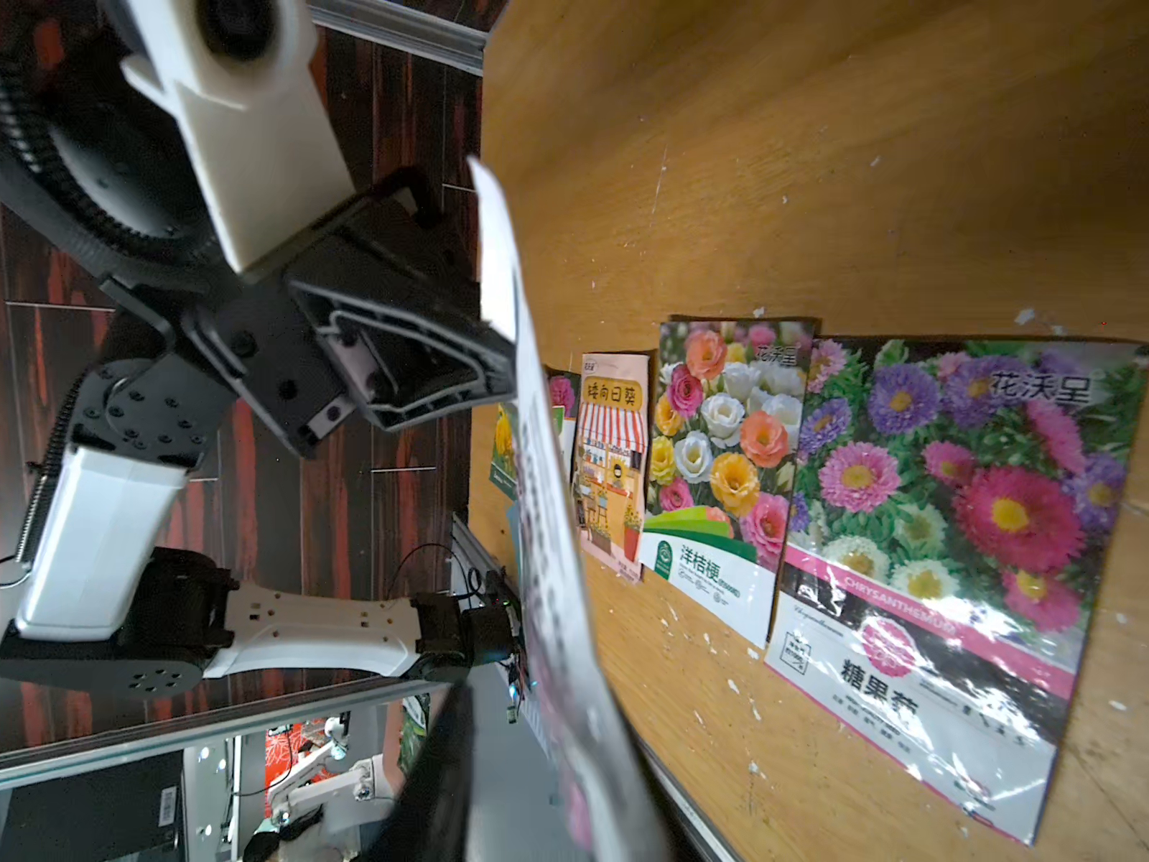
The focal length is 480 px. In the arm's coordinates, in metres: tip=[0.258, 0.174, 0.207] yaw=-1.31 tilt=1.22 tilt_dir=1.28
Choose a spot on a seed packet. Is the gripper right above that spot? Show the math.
Seed packet: pixel (733, 366)
Where the gripper would land: (1028, 592)
Offset right in the image ≈ -0.129 m
Offset up in the image ≈ 0.098 m
Image right, in the arm's axes = (cos(yaw), sin(yaw)) = (cos(-1.31), sin(-1.31)) = (0.258, -0.966)
Image up, in the arm's axes = (-sin(yaw), cos(yaw)) = (0.966, 0.258)
Move = offset right * image right + offset up * image up = -0.129 * (0.258, -0.966) + 0.098 * (0.966, 0.258) = (0.061, 0.150) m
New position = tip + move = (0.258, 0.174) + (0.061, 0.150) = (0.319, 0.324) m
Distance to move = sqrt(0.061^2 + 0.150^2) = 0.162 m
Lined up (within 0.02 m)? 0.162 >= 0.02, so no
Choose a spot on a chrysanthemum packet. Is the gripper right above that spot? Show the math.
Chrysanthemum packet: pixel (963, 444)
Where the gripper would land: (1028, 592)
Offset right in the image ≈ -0.016 m
Offset up in the image ≈ 0.051 m
Image right, in the arm's axes = (cos(yaw), sin(yaw)) = (cos(-1.31), sin(-1.31)) = (0.258, -0.966)
Image up, in the arm's axes = (-sin(yaw), cos(yaw)) = (0.966, 0.258)
Move = offset right * image right + offset up * image up = -0.016 * (0.258, -0.966) + 0.051 * (0.966, 0.258) = (0.045, 0.029) m
New position = tip + move = (0.258, 0.174) + (0.045, 0.029) = (0.303, 0.203) m
Distance to move = sqrt(0.045^2 + 0.029^2) = 0.054 m
Lined up (within 0.02 m)? 0.054 >= 0.02, so no
